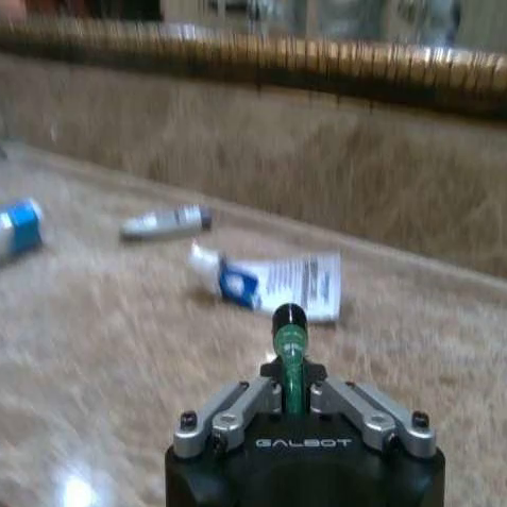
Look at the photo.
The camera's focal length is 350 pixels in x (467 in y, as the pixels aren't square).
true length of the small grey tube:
0.112m
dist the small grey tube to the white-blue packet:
0.175m
